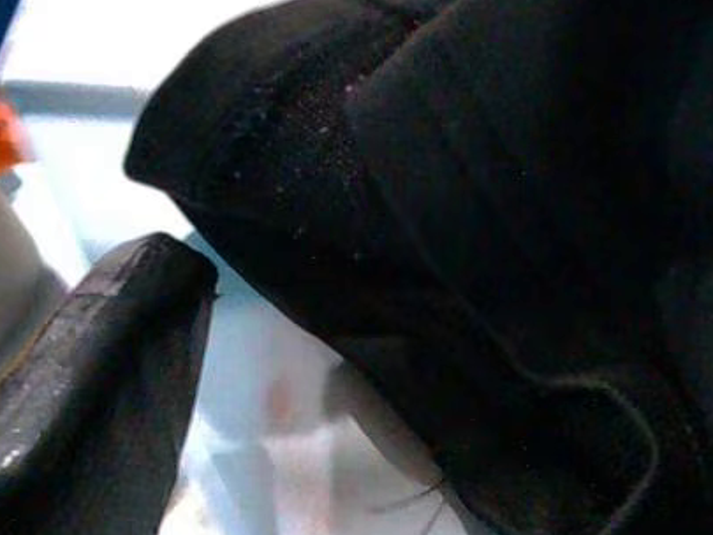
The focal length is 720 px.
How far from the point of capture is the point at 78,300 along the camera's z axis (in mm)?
74

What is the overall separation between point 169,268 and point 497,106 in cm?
4.9

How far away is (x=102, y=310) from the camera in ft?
0.235

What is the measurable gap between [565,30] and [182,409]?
7.0 centimetres

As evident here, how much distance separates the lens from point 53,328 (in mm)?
71

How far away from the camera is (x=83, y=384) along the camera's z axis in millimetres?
64

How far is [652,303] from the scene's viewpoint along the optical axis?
105mm

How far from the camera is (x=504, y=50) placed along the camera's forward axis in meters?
0.094

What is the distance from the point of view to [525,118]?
9.6 cm

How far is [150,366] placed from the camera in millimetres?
74

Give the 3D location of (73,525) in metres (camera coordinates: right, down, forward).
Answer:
(-0.025, 0.023, 0.063)

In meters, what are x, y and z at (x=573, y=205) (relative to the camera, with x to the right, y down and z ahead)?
(0.031, -0.009, 0.101)

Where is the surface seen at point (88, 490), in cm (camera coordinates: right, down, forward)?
(-2.4, 2.0, 6.4)

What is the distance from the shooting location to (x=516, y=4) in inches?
3.69
